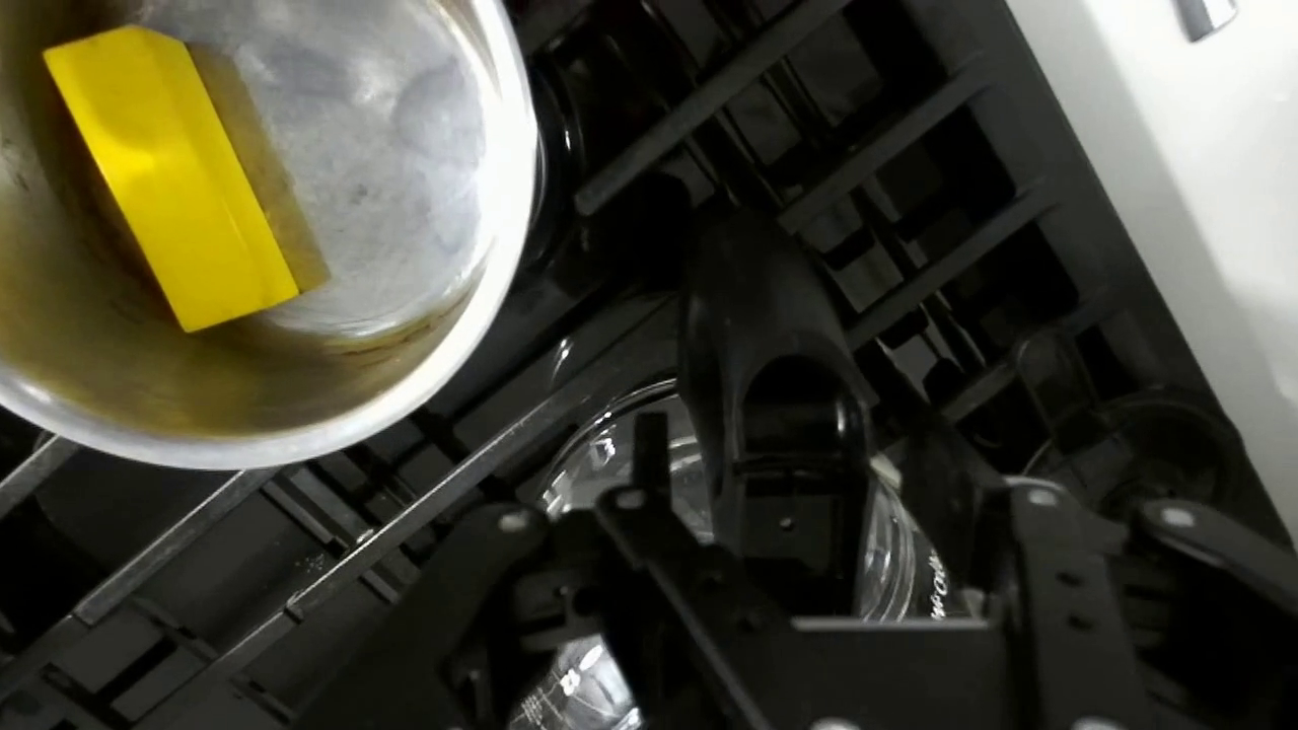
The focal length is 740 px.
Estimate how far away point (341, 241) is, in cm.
24.9
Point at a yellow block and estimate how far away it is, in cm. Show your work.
Position in the image: (173, 183)
Opposite edges: (115, 200), (232, 143)
Span in pixels = √((232 - 115)² + (200 - 143)²) = 130 px
True span ≈ 3.7 cm
Depth = focal length · true span / span in pixels = 740 · 3.7 / 130 = 21.1 cm
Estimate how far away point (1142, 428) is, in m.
0.294
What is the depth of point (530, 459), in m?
0.319
